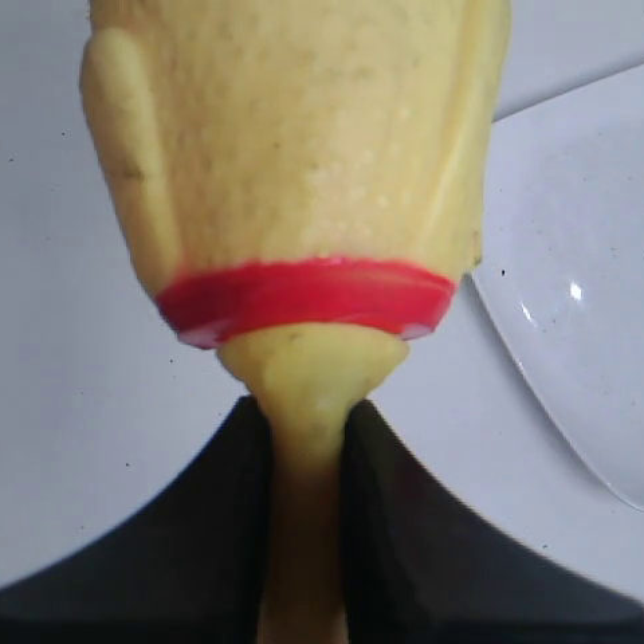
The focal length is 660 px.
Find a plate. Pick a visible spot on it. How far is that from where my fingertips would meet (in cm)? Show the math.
Where the fingertips would meet: pixel (305, 482), depth ≈ 12.0 cm
Plate: pixel (600, 278), depth ≈ 38.3 cm
Forward = object depth - fingertip depth = 38.3 - 12.0 = 26.3 cm
Right of the fingertips ≈ 17.3 cm
Down from the fingertips ≈ -4.4 cm
Total distance = sqrt(forward^2 + right^2 + down^2) = sqrt(26.3^2 + 17.3^2 + (-4.4)^2) = 31.8 cm
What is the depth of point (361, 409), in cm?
10.9
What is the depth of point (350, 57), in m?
0.095
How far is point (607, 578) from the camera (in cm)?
34.3
